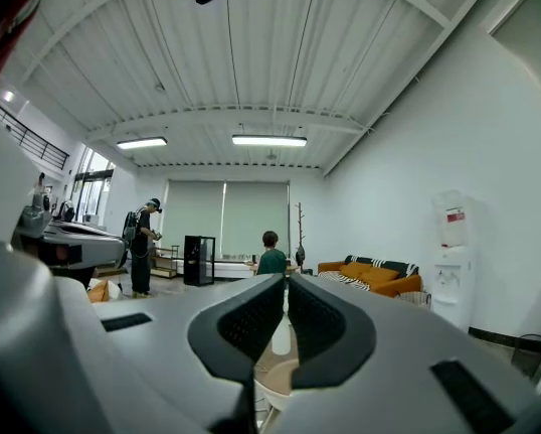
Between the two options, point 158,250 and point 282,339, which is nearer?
point 282,339

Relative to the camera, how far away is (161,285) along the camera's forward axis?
2.708 m

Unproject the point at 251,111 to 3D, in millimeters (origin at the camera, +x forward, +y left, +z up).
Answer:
(1922, 308, 1529)

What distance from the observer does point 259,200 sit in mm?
3947

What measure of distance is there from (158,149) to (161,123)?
1359 millimetres

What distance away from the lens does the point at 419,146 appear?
1.090 meters

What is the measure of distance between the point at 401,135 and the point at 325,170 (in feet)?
7.597

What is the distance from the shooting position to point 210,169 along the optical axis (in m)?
3.816

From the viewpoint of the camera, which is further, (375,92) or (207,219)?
(207,219)

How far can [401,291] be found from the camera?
1143 millimetres

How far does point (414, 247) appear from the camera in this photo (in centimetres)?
127.6

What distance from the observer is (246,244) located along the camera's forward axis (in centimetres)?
383.4

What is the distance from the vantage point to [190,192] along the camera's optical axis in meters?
3.954

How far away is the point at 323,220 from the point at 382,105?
276.5 cm

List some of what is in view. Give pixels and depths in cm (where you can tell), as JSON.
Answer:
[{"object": "coffee table", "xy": [275, 376]}, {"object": "vase", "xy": [281, 335], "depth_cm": 66.6}]

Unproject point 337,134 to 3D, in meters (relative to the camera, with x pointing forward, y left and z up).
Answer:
(2.342, -1.196, 1.491)

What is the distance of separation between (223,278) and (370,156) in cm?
391.6

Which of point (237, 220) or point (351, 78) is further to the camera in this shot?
point (237, 220)
